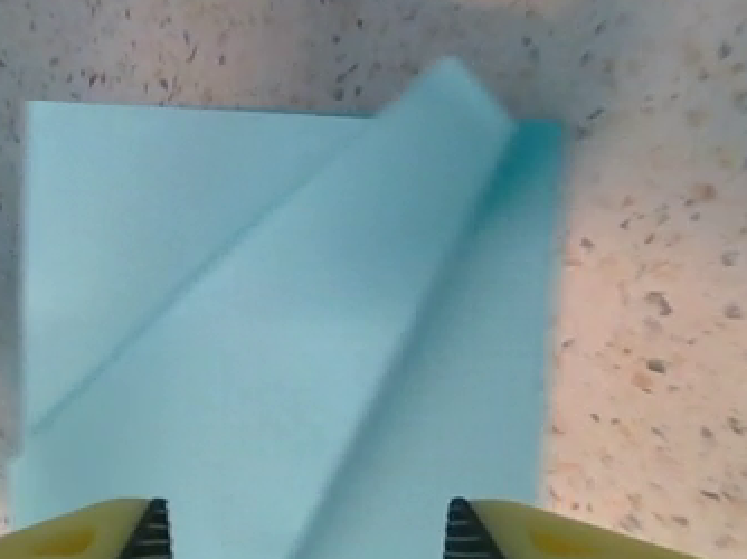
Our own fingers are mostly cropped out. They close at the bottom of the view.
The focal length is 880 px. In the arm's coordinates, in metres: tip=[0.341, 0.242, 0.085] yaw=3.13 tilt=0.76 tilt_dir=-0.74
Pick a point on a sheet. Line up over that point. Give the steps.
Sheet: at (294, 343)
Spot straight below the gripper: (560, 413)
Error right in the image ≈ -0.058 m
Error up in the image ≈ 0.009 m
Image right, in the arm's axes = (cos(yaw), sin(yaw)) = (cos(3.13), sin(3.13)) = (-1.000, 0.012)
Image up, in the arm's axes = (-sin(yaw), cos(yaw)) = (-0.012, -1.000)
Move = error right * image right + error up * image up = -0.058 * (-1.000, 0.012) + 0.009 * (-0.012, -1.000) = (0.058, -0.010) m
Target = tip + move = (0.341, 0.242) + (0.058, -0.010) = (0.399, 0.232) m
Distance to move = sqrt(0.058^2 + (-0.010)^2) = 0.059 m
Already lined up (within 0.02 m)? 0.059 >= 0.02, so no
